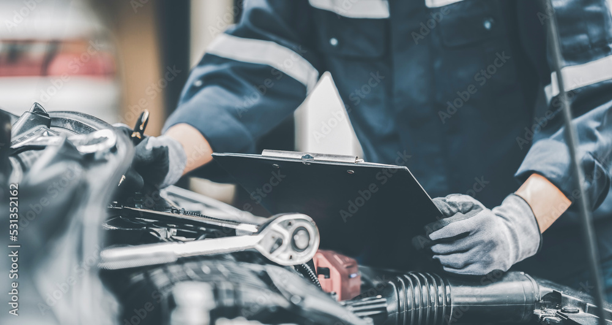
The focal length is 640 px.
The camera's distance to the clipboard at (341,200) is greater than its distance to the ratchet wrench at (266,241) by 11.4cm.
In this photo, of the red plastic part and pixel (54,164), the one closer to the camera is pixel (54,164).
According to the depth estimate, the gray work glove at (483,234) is 79.1cm from the camera.
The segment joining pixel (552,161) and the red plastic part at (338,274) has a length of 36.5cm.
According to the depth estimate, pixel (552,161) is 90.7cm from the camera.
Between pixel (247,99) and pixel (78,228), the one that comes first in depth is pixel (78,228).
